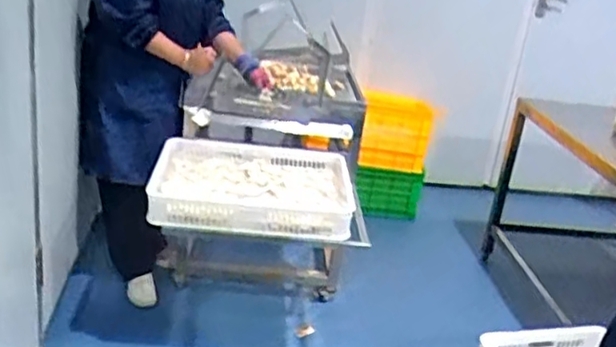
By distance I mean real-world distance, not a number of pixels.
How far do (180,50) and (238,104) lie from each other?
248 millimetres

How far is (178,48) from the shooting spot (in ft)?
6.566

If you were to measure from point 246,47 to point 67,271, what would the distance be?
100.6 centimetres

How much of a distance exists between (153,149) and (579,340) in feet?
4.671

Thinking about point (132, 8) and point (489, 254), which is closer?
point (132, 8)

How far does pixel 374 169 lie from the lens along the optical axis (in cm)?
292.0

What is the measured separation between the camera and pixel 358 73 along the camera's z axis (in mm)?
2671

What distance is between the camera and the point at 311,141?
2476mm

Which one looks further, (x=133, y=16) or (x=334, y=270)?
(x=334, y=270)

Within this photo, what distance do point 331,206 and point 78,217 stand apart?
0.905 meters

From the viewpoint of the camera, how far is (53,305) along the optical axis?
2089 mm

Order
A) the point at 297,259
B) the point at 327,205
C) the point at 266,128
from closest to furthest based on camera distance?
the point at 327,205 → the point at 266,128 → the point at 297,259

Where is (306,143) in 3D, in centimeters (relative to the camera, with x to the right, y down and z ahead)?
(-0.8, -11.7, 246.8)

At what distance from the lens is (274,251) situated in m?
2.352

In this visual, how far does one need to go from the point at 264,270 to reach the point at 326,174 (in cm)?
51.9

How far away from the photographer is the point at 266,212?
1.765 m

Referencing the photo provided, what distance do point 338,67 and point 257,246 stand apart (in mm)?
739

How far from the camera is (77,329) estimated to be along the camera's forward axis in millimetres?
2068

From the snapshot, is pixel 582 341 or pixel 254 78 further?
pixel 254 78

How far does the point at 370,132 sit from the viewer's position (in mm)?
2724

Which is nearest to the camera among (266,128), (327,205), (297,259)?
(327,205)

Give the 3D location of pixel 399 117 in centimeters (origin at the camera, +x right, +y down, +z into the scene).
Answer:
(41.0, -25.3, 284.5)

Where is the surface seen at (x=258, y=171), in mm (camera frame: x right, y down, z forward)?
(-156, -6, 2013)
